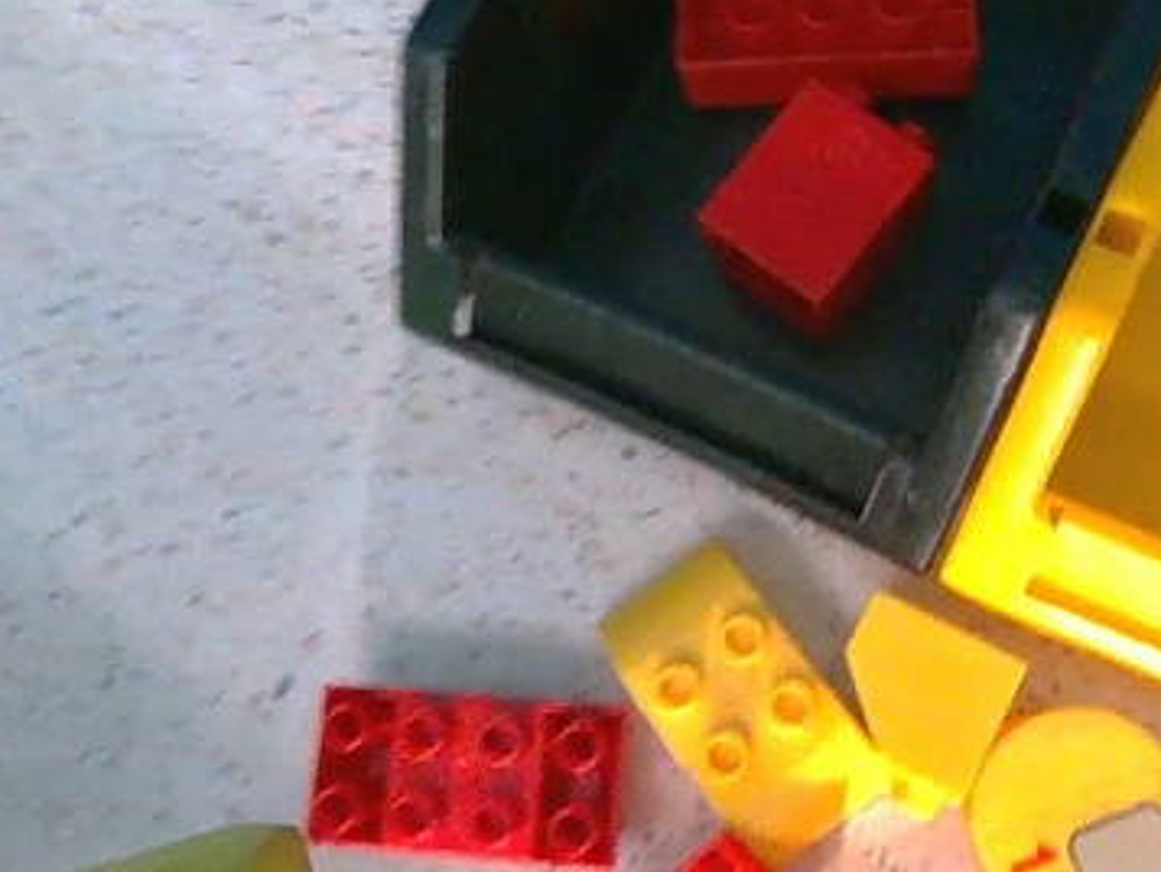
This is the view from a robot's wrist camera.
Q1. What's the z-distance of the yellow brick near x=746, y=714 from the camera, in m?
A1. Close to 0.250 m.

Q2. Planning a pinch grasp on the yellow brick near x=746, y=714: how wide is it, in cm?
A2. It's about 3.2 cm across.

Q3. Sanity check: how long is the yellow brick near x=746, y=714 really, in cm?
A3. Approximately 6.1 cm.

